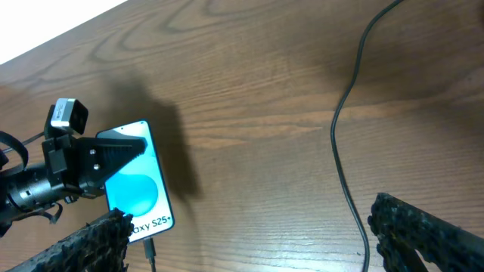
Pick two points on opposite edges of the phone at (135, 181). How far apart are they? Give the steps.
Actual span ≈ 7.1 cm
Edges: (106, 189), (162, 174)
Apparent span = √((162 − 106)² + (189 − 174)²) = 58 px
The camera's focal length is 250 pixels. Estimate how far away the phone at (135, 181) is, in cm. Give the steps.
Distance = focal length × actual span ÷ apparent span = 250 × 7.1 ÷ 58 = 30.6 cm
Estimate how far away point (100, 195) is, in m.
0.333
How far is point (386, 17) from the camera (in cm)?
31.1
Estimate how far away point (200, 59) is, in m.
0.415
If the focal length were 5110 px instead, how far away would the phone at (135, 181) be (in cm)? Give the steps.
Distance = focal length × actual span ÷ apparent span = 5110 × 7.1 ÷ 58 = 625.5 cm
